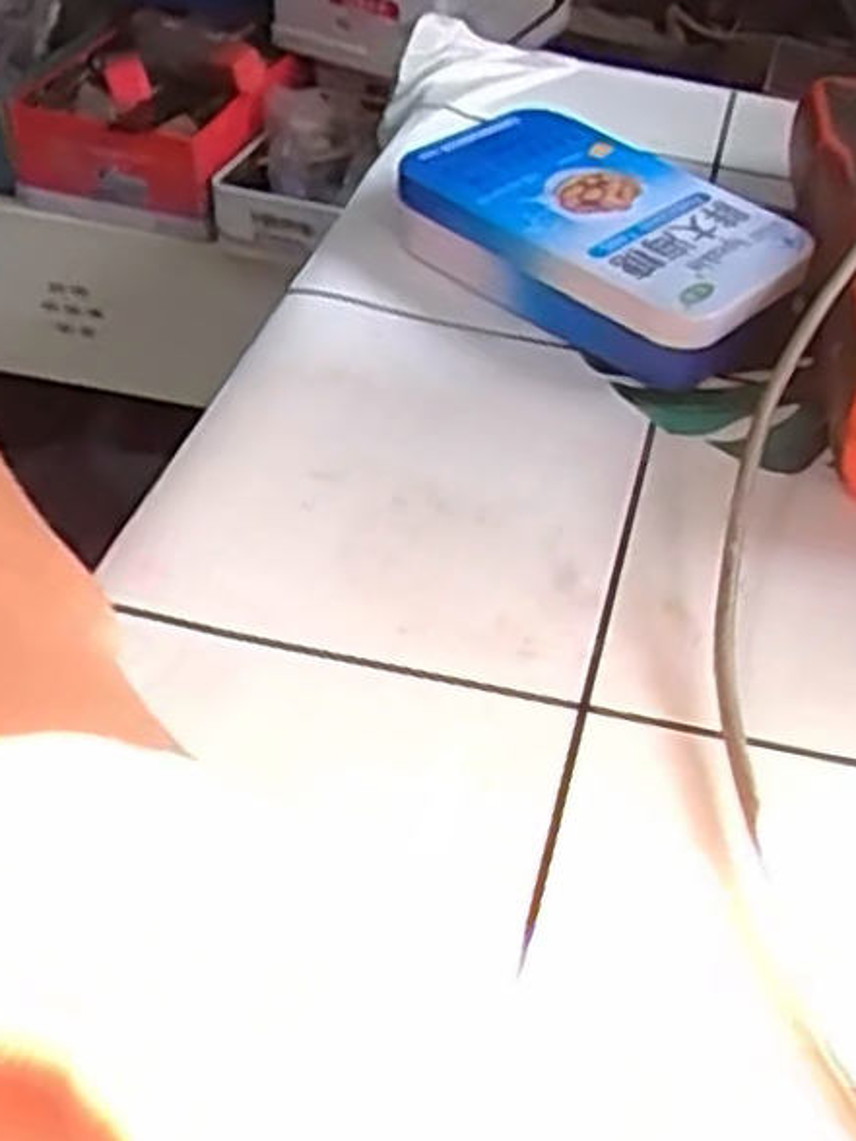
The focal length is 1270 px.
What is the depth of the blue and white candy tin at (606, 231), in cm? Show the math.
Opposite edges: (403, 157), (782, 339)
Real size ≈ 11.3 cm
Size in pixels = √((782 − 403)² + (339 − 157)²) = 420 px
Depth = focal length × real size / size in pixels = 1270 × 11.3 / 420 = 34.2 cm
